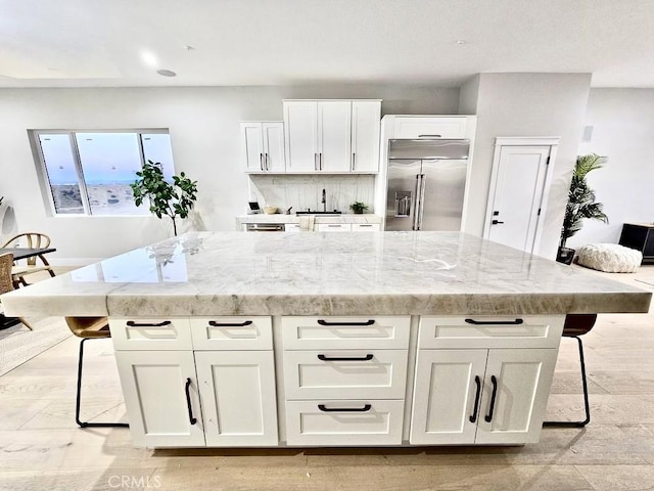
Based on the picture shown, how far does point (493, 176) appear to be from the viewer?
12.2 ft

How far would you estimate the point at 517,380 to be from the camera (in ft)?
3.86

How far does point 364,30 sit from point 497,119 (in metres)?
2.21

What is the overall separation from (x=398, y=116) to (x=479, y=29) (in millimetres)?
1202

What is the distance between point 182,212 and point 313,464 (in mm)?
3797

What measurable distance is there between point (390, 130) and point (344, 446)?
3463 millimetres

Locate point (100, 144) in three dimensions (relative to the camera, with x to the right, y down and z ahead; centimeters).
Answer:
(-360, -160, 433)

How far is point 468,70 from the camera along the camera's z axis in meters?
3.41

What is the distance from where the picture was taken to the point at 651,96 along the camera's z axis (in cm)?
425

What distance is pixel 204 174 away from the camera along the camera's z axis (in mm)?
4332

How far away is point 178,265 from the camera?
1.34m

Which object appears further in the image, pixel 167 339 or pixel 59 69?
pixel 59 69

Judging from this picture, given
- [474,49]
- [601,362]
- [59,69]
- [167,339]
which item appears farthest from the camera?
[59,69]

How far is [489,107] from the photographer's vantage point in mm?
3570

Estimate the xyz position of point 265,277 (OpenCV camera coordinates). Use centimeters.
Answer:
(-27, 14, 118)

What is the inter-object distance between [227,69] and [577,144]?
4709 millimetres

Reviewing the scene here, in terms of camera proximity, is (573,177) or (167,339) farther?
(573,177)

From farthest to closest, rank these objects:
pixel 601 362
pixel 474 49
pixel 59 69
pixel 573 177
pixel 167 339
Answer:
pixel 573 177
pixel 59 69
pixel 474 49
pixel 601 362
pixel 167 339

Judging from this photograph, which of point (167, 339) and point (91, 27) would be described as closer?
point (167, 339)

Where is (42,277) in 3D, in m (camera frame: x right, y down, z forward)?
(-4.12, 0.47, 3.94)

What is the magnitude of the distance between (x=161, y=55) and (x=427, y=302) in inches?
148

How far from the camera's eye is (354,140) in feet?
12.7

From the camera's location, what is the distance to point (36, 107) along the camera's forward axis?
4.09m
